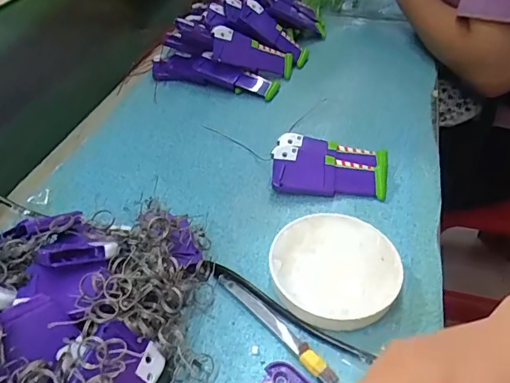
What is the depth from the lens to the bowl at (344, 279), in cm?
36.6
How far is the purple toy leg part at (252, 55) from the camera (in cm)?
60.8
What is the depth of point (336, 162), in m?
0.452
